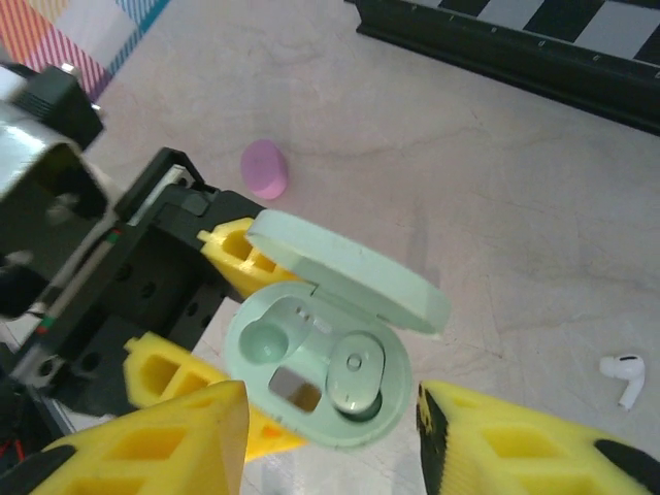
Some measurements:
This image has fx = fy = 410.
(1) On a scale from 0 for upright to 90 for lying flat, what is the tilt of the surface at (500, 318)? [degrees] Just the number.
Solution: 90
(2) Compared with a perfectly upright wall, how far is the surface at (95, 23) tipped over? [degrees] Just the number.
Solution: 0
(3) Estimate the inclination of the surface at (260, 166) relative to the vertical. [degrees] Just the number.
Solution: 89
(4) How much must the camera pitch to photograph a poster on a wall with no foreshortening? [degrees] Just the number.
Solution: 60
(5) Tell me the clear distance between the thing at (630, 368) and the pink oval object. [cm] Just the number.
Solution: 28.0
